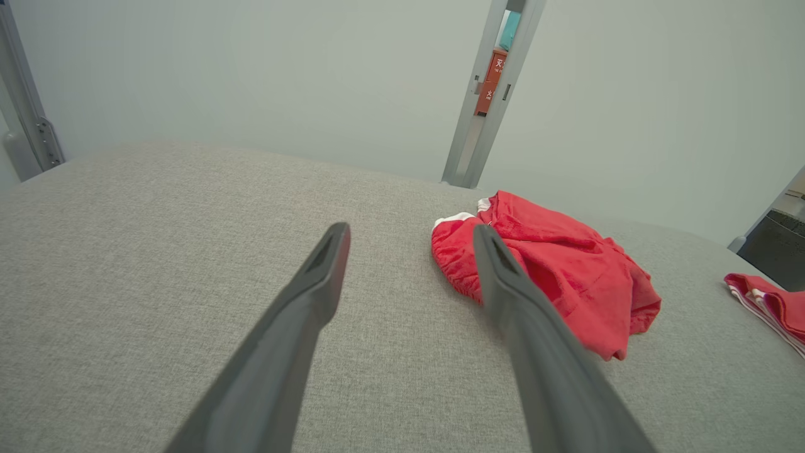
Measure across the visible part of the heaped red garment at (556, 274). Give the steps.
Actual size ≈ 21.4 cm
Edge pixels: (438, 221), (654, 318)
Apparent size = √((654 − 438)² + (318 − 221)²) = 237 px
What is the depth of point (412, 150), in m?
0.75
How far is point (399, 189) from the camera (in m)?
0.43
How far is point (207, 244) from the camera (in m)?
0.27
